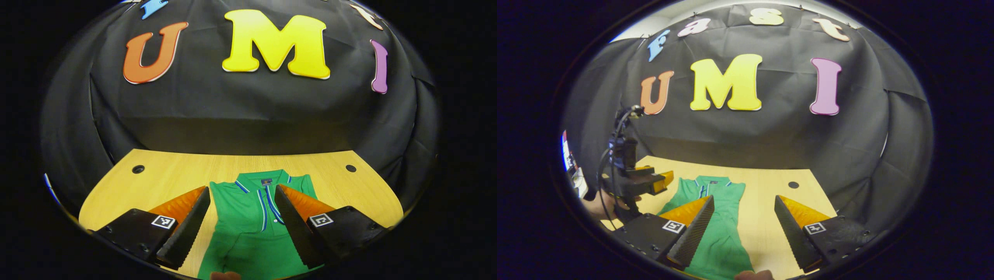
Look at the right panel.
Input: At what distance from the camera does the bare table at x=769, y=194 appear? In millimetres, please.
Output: Approx. 475 mm.
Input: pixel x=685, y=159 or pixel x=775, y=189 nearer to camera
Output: Pixel x=775, y=189.
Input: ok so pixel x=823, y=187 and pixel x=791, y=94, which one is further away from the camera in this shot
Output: Pixel x=823, y=187.
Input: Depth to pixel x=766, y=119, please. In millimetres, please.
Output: Approx. 522 mm.
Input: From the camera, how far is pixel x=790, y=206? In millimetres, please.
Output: Approx. 109 mm.
